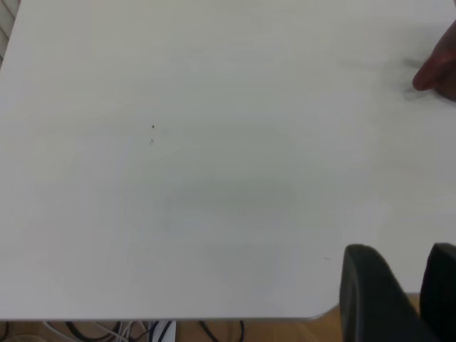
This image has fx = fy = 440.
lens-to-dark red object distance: 20.7 inches
